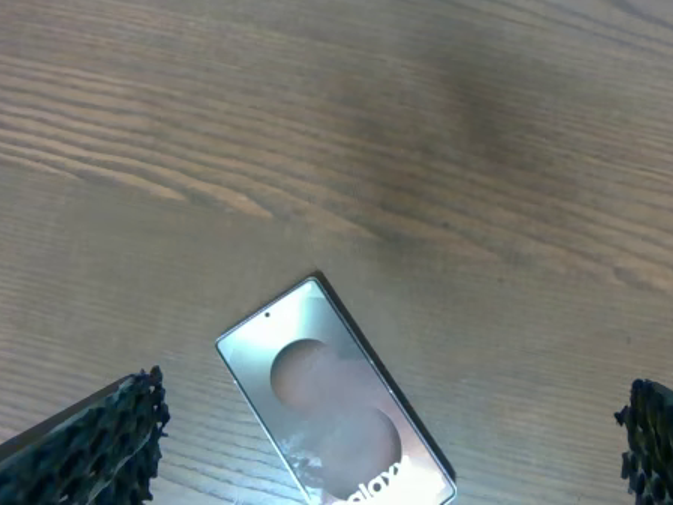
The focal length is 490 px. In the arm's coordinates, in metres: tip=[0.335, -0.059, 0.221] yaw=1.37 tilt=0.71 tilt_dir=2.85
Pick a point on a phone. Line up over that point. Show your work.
Phone: at (359, 453)
Going straight down, the gripper lands at: (375, 375)
Offset right in the image: about -0.009 m
Offset up in the image: about -0.047 m
Image right, in the arm's axes = (cos(yaw), sin(yaw)) = (cos(1.37), sin(1.37)) = (0.199, 0.980)
Image up, in the arm's axes = (-sin(yaw), cos(yaw)) = (-0.980, 0.199)
Move = offset right * image right + offset up * image up = -0.009 * (0.199, 0.980) + (-0.047) * (-0.980, 0.199) = (0.044, -0.018) m
Goal = tip + move = (0.335, -0.059) + (0.044, -0.018) = (0.379, -0.077) m
Length of the move = sqrt(0.044^2 + (-0.018)^2) = 0.048 m
Lined up already (within 0.02 m)? 0.048 >= 0.02, so no
